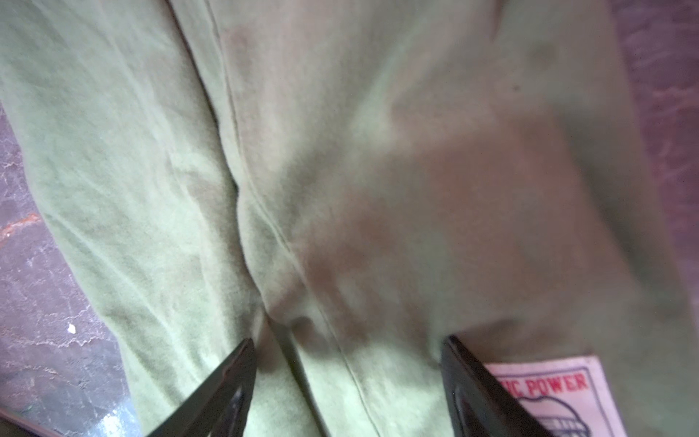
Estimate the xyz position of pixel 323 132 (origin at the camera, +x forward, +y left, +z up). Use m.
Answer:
(0.080, 0.007, 0.025)

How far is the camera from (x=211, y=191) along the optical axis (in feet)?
0.321

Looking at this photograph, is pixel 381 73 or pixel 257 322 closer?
pixel 381 73

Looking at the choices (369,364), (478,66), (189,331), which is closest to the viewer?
(478,66)

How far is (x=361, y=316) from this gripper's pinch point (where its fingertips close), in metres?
0.015

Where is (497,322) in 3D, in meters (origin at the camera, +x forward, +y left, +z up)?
(0.084, -0.052, -0.035)

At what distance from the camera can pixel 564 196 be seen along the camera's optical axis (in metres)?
0.074

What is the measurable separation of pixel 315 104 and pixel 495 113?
55mm

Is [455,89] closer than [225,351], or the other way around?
[455,89]

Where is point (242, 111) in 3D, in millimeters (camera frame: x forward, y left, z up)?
(84, 35, 33)

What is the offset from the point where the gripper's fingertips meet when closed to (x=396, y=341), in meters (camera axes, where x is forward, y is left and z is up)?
(-0.002, -0.020, 0.005)

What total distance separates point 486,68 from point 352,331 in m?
0.094

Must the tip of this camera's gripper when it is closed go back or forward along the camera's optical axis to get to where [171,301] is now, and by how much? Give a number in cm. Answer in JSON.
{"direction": "forward", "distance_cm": 2.7}

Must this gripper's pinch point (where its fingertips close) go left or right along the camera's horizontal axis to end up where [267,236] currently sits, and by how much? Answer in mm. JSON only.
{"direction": "left", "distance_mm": 29}

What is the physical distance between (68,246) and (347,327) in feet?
0.490

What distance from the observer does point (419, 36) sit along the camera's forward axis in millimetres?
70

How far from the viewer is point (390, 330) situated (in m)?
0.093

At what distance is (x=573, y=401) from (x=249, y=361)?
11.4cm

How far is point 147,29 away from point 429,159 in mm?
108

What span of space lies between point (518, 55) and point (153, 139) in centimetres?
13.3

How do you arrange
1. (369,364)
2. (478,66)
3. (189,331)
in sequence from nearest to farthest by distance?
(478,66), (369,364), (189,331)

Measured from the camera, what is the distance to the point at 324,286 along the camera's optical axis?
9.4 cm

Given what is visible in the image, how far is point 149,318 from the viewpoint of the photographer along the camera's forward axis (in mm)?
130

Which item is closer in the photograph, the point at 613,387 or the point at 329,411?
the point at 613,387

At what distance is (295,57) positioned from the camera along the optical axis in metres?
0.076

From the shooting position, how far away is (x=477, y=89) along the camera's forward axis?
0.235 feet

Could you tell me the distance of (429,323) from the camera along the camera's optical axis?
0.090 metres
